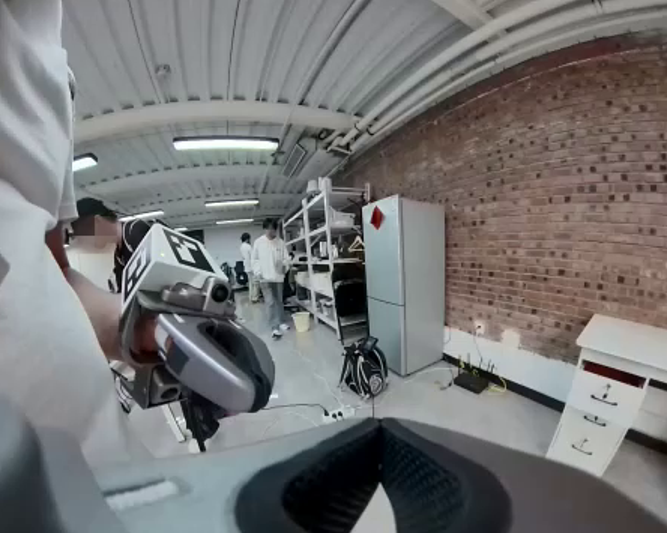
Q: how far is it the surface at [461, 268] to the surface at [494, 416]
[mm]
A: Around 1252 millimetres
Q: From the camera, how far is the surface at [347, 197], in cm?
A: Around 294.6 centimetres
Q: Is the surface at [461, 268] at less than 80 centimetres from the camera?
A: No
